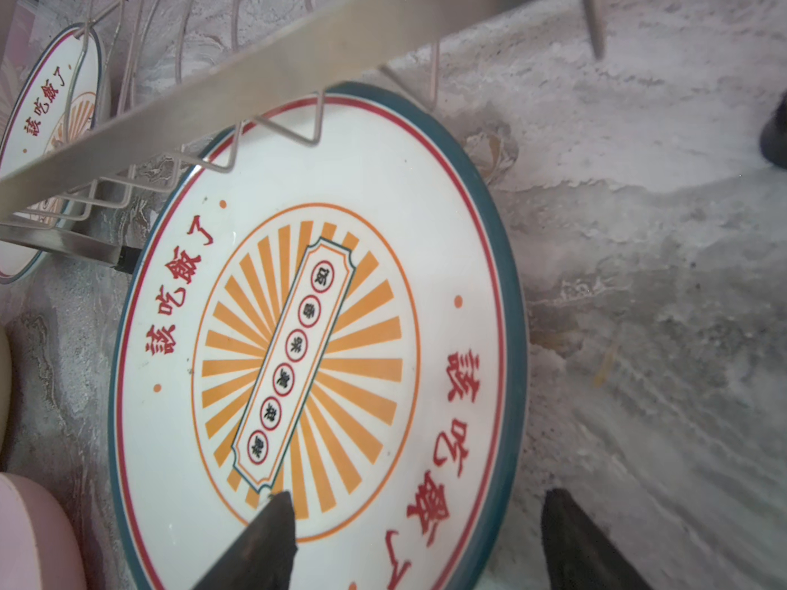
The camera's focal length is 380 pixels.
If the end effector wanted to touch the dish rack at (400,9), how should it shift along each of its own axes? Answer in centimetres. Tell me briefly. 0.3 centimetres to the left, 9.8 centimetres up and 0.1 centimetres forward from the fingertips.
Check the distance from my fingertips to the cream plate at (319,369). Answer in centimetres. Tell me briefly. It measures 7.0 centimetres.
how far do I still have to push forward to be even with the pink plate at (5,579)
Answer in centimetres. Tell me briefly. Approximately 7.7 centimetres.
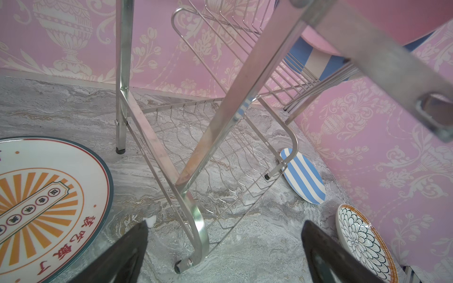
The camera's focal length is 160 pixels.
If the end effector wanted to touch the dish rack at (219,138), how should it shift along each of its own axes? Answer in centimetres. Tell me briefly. 0.4 centimetres to the left, 3.9 centimetres up and 3.6 centimetres forward from the fingertips.
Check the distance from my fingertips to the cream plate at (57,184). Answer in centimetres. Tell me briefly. It measures 29.2 centimetres.
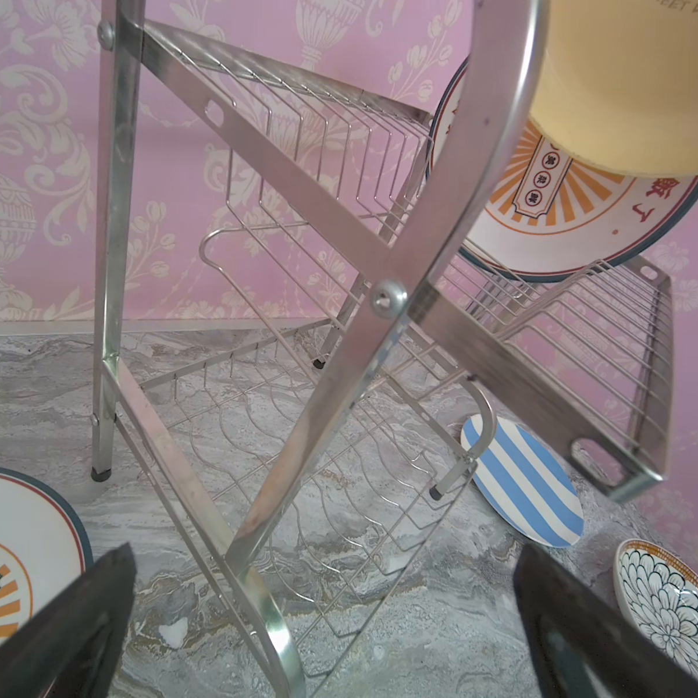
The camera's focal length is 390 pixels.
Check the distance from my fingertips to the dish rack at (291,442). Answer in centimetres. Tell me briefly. It measures 5.4 centimetres.
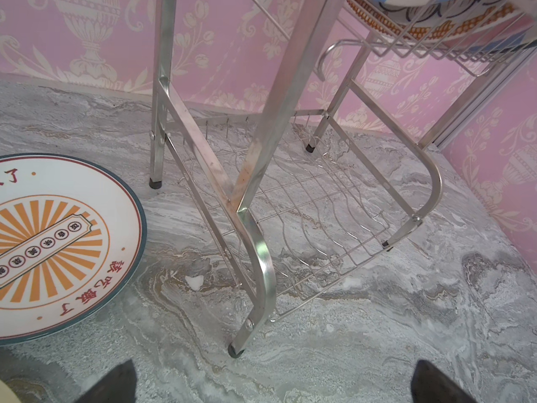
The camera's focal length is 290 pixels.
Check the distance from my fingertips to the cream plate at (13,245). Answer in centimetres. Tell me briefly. It measures 31.6 centimetres.
